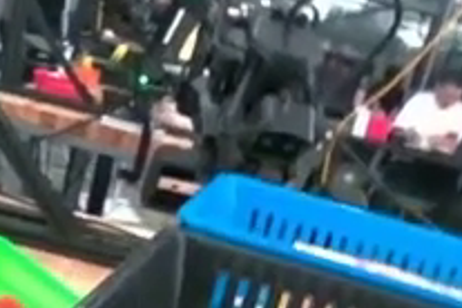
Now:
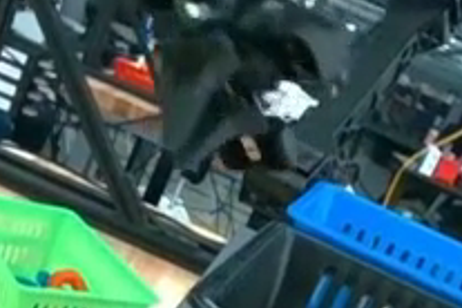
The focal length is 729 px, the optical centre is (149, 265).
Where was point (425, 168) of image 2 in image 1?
[357, 130]
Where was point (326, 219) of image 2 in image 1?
[232, 211]
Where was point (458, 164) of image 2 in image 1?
[388, 120]
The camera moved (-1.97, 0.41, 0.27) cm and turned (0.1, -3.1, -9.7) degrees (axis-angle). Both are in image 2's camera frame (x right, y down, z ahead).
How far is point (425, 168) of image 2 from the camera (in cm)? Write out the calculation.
Same point in image 1: (357, 130)
Lens distortion: small
With the camera's turn undone = (357, 130) rotated by (-0.1, 3.1, 9.7) degrees = (420, 170)
Parallax in x = 420 − 425 = -5 px, too small to triangulate
Depth by eye ≈ 447.3 cm
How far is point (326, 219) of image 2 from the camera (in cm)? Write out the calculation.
Same point in image 1: (232, 211)
Lens distortion: small
With the camera's turn undone = (232, 211) rotated by (-0.1, 3.1, 9.7) degrees = (280, 230)
Parallax in x = 280 − 326 = -46 px
Pixels from centre = 280 − 149 = 131 px
Depth = (focal length × move right − pixels from centre × move ahead) ÷ parallax = (729 × (-1.97) − 131 × 0.27) ÷ (-46) = (-1436.13 − 35.37) ÷ (-46) = -1471.5 ÷ (-46) = 32.0 cm
